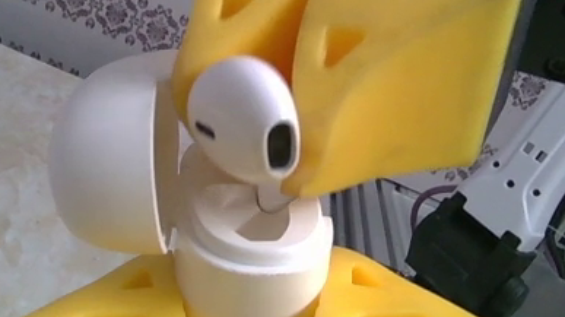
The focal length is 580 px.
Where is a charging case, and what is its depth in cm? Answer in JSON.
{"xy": [246, 266], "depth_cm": 6.9}
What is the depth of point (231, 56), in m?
0.07
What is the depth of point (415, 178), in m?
0.79
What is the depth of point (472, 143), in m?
0.08
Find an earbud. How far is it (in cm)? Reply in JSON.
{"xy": [246, 126], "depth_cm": 6.4}
